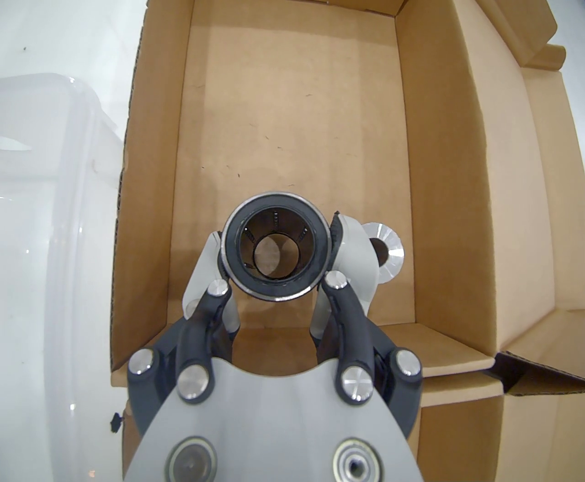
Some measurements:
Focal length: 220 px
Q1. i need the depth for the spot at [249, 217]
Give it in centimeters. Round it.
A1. 11 centimeters

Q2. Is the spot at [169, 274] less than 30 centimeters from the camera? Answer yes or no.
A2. Yes

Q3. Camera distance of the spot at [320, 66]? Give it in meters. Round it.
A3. 0.20 meters

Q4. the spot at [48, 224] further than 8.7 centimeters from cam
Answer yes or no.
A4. Yes

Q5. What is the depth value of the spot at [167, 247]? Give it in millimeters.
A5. 162 millimeters

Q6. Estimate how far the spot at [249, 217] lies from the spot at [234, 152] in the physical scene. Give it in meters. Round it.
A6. 0.10 meters

